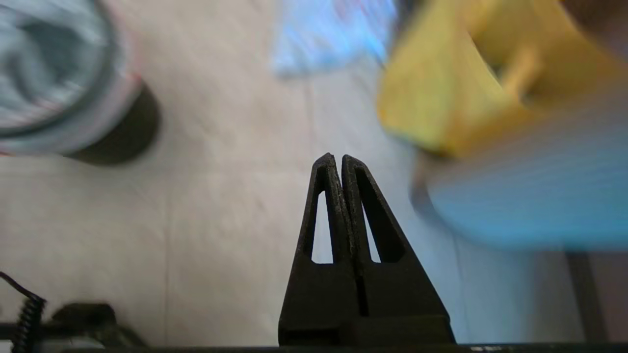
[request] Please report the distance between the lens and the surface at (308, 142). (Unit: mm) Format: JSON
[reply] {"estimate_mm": 699}
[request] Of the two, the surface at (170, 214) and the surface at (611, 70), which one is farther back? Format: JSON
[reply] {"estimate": "surface at (170, 214)"}
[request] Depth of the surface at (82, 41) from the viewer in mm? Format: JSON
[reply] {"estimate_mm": 444}
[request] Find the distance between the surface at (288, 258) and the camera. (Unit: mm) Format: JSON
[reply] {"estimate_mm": 646}
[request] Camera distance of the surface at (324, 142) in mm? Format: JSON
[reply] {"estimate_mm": 703}
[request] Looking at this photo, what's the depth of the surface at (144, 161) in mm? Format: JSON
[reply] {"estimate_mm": 653}
